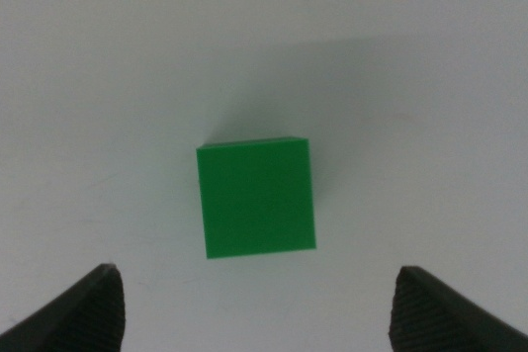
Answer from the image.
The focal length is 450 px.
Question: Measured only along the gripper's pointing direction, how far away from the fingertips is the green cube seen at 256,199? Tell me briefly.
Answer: Something like 0.081 meters.

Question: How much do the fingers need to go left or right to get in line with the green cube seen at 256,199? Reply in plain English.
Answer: Roughly 0.004 meters to the right for the green cube seen at 256,199.

